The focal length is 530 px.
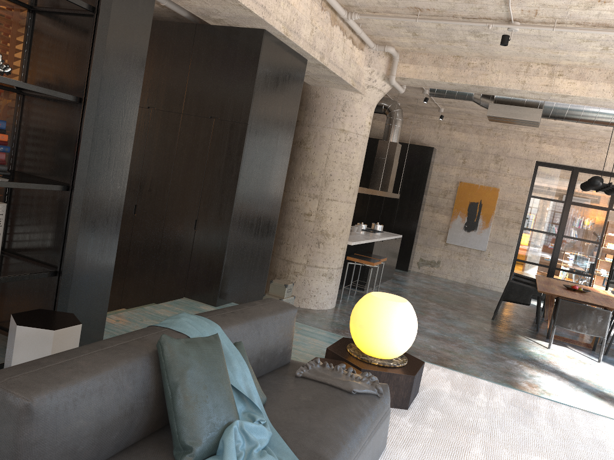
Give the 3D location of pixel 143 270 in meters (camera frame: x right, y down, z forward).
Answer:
(-1.63, 0.40, 5.29)

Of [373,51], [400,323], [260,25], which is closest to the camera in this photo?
[400,323]

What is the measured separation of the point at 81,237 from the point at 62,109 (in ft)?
2.55

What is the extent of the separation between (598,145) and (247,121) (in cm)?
964

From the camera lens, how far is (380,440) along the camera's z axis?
2.66 m

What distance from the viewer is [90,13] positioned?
3067 millimetres

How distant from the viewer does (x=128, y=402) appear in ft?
5.49

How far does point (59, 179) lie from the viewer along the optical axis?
3229 millimetres

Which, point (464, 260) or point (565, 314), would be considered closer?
point (565, 314)

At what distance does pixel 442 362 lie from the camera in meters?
6.14

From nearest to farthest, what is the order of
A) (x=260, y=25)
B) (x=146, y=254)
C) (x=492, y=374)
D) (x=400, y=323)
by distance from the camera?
1. (x=400, y=323)
2. (x=260, y=25)
3. (x=146, y=254)
4. (x=492, y=374)

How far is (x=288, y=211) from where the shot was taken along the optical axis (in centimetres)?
745

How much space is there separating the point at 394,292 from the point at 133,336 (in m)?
8.29

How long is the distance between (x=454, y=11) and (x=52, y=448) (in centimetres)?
511

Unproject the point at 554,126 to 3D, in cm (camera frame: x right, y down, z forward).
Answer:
(521, -218, 1121)

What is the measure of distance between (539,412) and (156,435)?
301 centimetres

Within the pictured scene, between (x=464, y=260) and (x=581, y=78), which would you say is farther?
(x=464, y=260)

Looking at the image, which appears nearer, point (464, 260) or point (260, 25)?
point (260, 25)

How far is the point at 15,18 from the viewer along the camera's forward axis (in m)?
3.19

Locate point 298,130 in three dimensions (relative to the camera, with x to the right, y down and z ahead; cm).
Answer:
(-11, -139, 742)

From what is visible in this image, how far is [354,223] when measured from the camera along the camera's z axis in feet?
43.5

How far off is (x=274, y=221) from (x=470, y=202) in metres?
8.02

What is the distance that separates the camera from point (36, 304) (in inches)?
131
